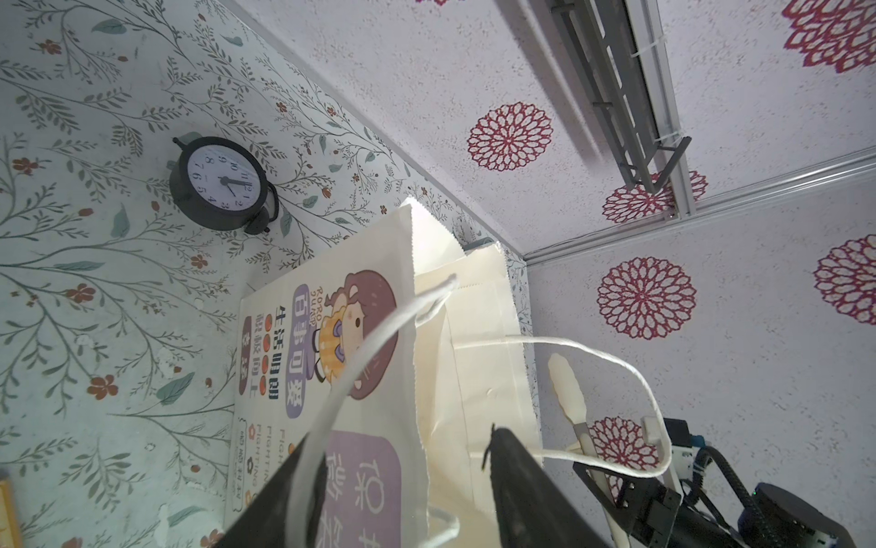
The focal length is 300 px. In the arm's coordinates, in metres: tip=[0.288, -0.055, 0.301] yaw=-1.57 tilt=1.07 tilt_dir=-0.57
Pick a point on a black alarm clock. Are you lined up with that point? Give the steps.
Black alarm clock: pixel (220, 187)
Going straight down, the gripper lands at: (188, 416)
Offset right in the image ≈ -0.023 m (measured in the arm's xy plane; from this camera angle, the point appears right of the landing spot)
Offset up in the image ≈ 0.215 m
Image right, in the arm's axes = (cos(yaw), sin(yaw)) = (cos(-1.57), sin(-1.57)) = (0.001, -1.000)
Image up, in the arm's axes = (-sin(yaw), cos(yaw)) = (1.000, 0.001)
Move = offset right · image right + offset up · image up = -0.023 · (0.001, -1.000) + 0.215 · (1.000, 0.001) = (0.215, 0.023) m
Goal = tip + move = (0.288, -0.055) + (0.215, 0.023) = (0.503, -0.032) m
Length of the move = √(0.215² + 0.023²) = 0.216 m
Lined up (within 0.02 m)? 0.216 ≥ 0.02, so no
